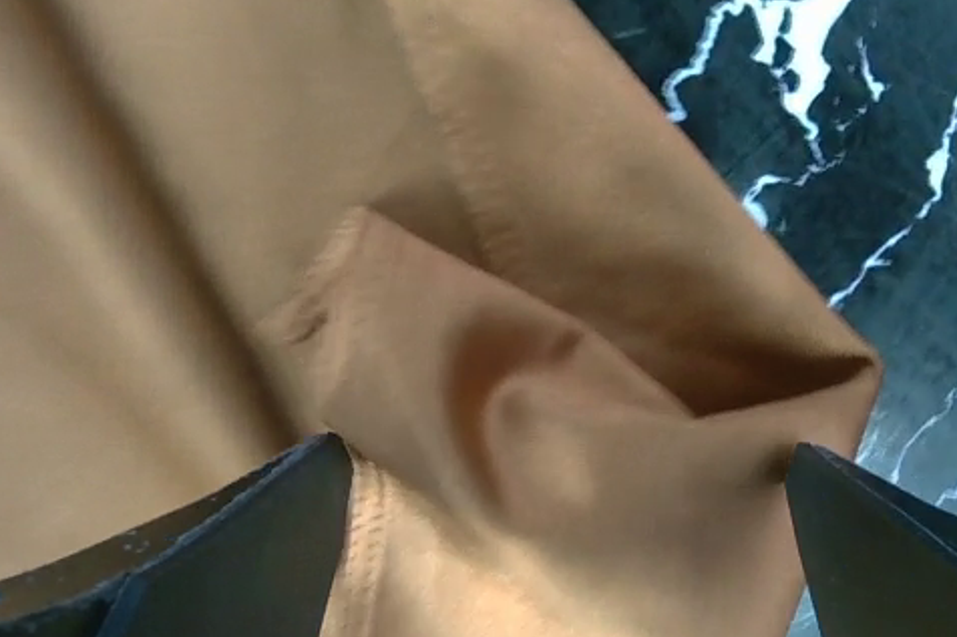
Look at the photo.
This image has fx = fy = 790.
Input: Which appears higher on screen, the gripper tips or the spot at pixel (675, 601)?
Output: the gripper tips
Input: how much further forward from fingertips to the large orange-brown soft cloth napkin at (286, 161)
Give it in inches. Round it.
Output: 2 inches
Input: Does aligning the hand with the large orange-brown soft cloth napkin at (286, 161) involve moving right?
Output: nope
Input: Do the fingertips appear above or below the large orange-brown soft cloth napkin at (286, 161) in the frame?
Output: below
